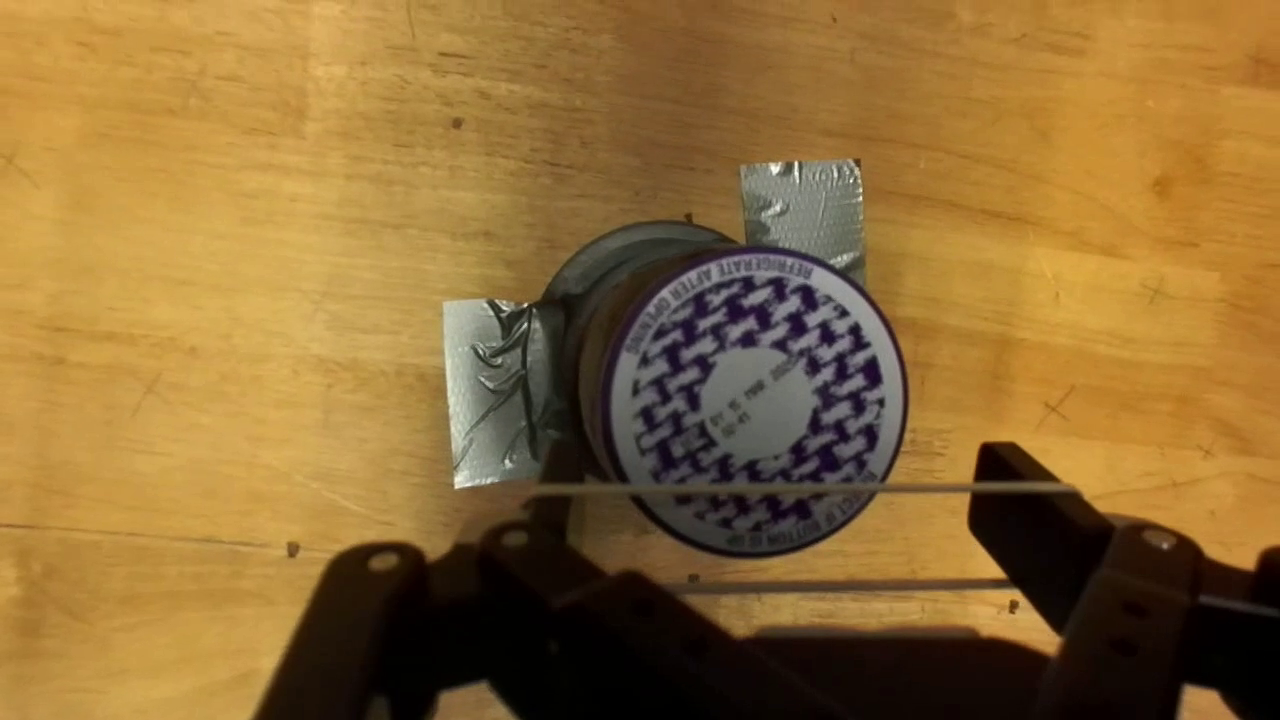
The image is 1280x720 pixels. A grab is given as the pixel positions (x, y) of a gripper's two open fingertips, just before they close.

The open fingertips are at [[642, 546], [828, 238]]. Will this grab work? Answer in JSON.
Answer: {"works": true}

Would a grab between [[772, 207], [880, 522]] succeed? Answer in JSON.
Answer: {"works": true}

